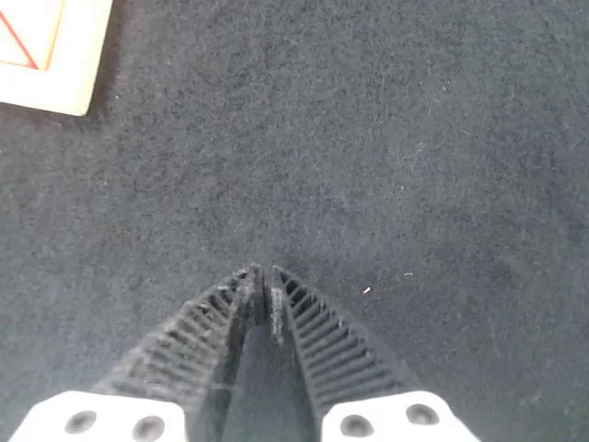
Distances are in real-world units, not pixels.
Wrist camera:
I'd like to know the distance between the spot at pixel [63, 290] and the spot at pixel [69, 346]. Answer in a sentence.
The spot at pixel [63, 290] and the spot at pixel [69, 346] sit about 1.7 cm from each other.

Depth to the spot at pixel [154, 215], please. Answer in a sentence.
The distance from the camera to the spot at pixel [154, 215] is 13.2 cm.

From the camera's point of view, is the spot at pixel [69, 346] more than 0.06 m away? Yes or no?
Yes

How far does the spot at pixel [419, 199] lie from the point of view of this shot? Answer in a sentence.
The distance between the lens and the spot at pixel [419, 199] is 13.9 cm.

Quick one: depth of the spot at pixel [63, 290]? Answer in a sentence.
Along the camera's viewing axis, the spot at pixel [63, 290] is 12.9 cm out.

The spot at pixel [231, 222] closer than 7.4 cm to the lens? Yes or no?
No

